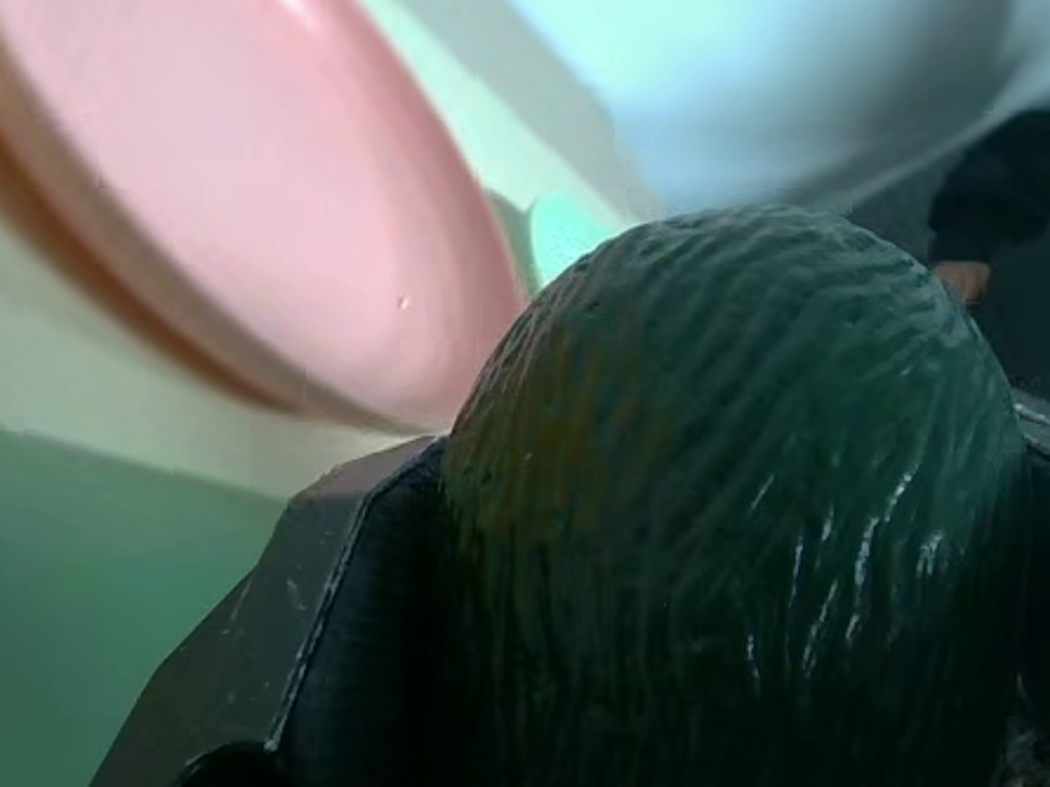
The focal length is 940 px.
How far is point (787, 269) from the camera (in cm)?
8.2
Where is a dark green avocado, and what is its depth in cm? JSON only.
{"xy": [728, 594], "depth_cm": 6.5}
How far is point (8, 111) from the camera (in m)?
0.156
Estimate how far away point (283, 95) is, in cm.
27.9
